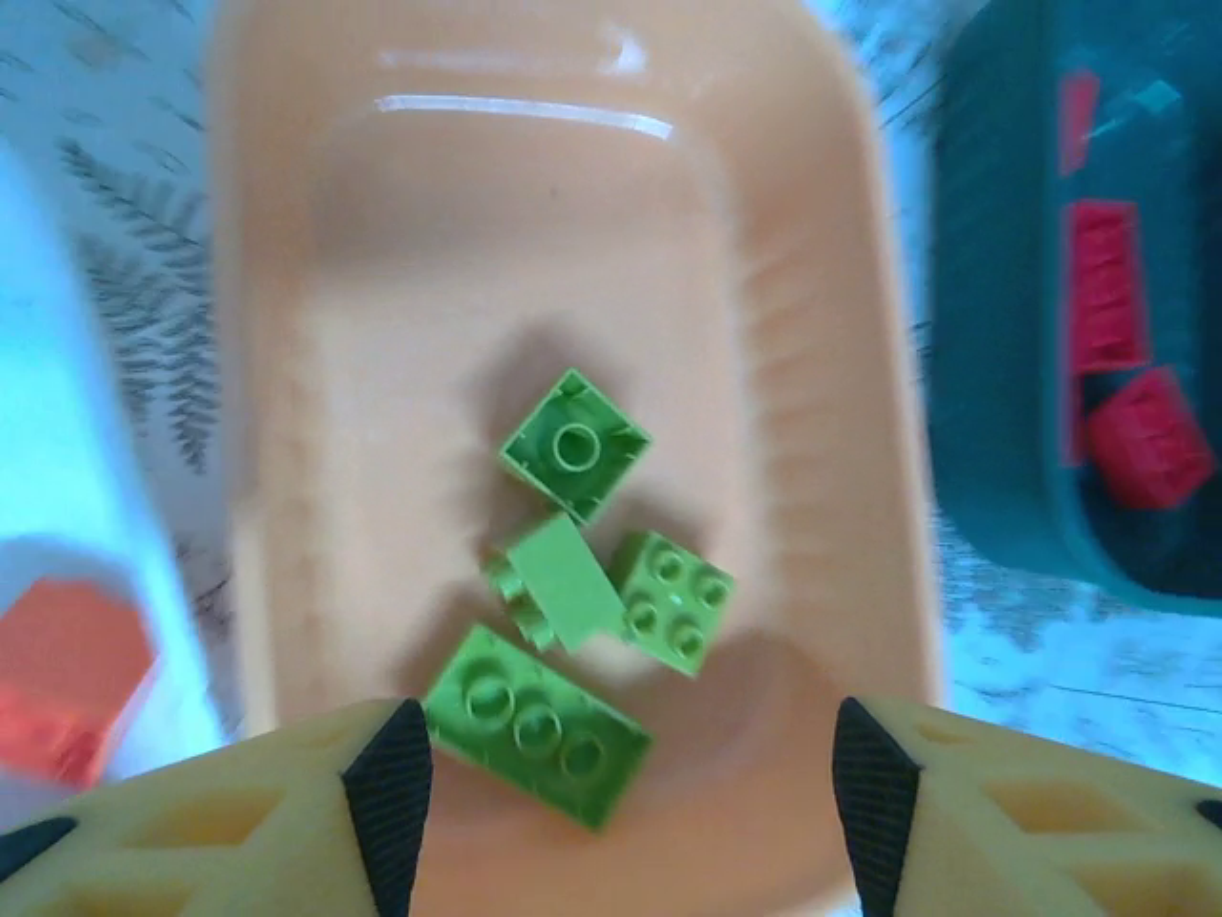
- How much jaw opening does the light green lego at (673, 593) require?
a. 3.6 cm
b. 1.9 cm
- a.
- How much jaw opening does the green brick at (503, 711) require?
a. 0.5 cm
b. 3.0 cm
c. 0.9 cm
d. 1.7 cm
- b.
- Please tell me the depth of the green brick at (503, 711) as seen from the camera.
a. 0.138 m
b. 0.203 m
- b.
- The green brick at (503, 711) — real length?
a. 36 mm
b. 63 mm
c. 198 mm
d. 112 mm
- b.
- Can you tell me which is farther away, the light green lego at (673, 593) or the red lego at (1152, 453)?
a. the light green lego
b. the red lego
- b.
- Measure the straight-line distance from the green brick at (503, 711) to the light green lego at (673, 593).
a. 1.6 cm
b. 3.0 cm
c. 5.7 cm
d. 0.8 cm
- c.
